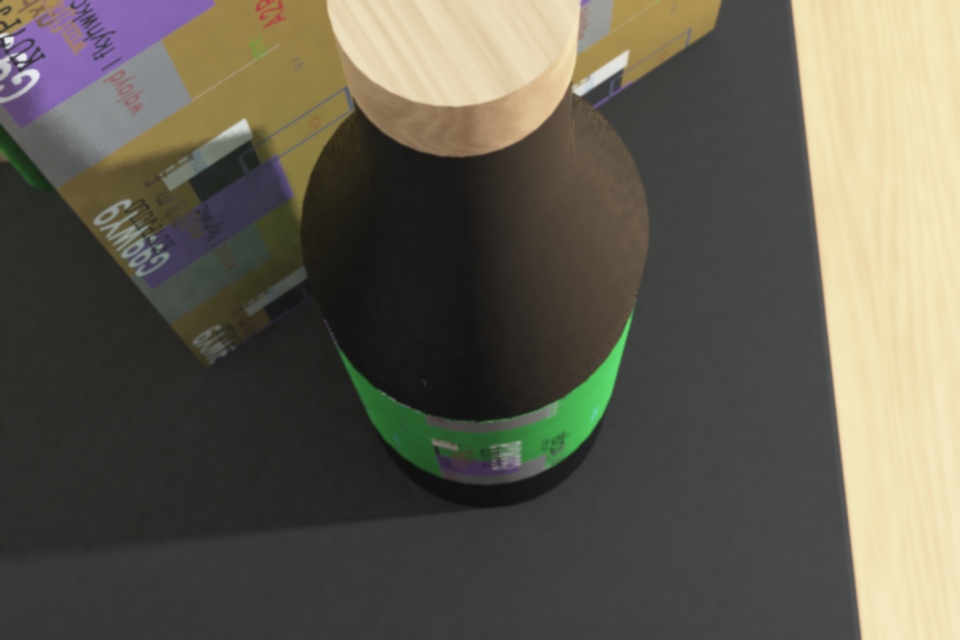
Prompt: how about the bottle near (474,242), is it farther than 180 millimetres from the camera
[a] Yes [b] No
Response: a

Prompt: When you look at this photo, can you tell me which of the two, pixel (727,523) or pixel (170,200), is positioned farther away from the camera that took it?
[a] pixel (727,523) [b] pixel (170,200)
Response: a

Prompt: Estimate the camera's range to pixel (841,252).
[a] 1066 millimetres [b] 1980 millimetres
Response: a

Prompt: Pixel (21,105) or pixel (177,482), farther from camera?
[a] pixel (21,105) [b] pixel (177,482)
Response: b

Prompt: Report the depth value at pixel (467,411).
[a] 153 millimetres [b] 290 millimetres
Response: b

